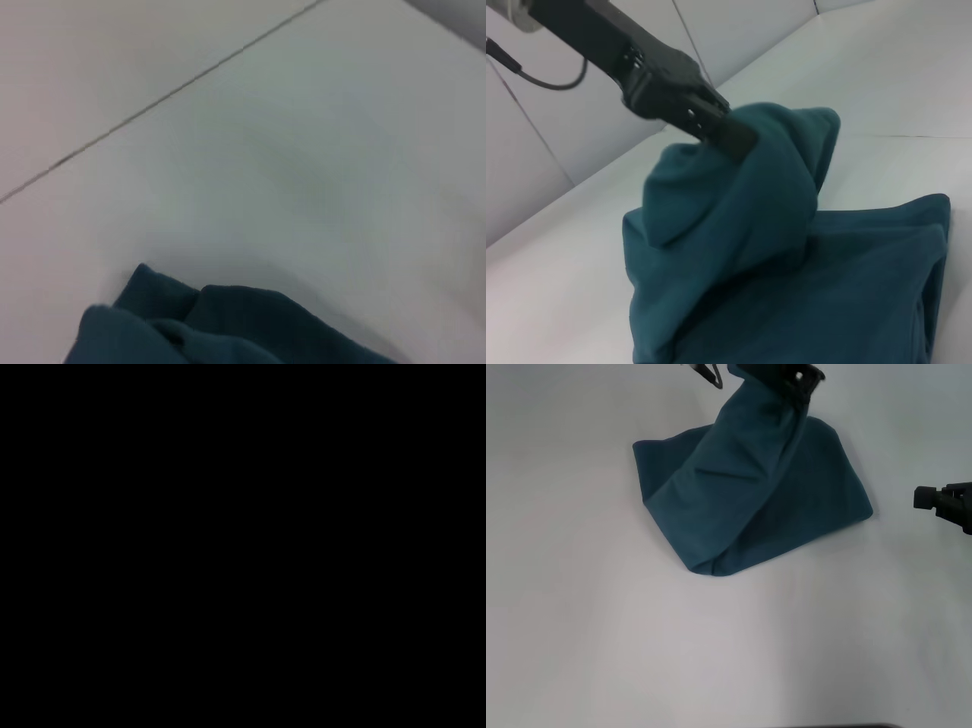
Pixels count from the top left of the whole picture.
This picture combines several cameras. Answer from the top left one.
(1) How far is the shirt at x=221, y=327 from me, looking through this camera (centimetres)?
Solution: 33 cm.
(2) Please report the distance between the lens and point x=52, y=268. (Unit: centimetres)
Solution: 35 cm.
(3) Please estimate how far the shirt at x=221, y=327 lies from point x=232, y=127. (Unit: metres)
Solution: 0.20 m.
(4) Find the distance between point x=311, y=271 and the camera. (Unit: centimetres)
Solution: 38 cm.
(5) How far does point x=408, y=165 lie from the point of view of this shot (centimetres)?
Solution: 45 cm.
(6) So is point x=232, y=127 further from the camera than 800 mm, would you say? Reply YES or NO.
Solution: NO.
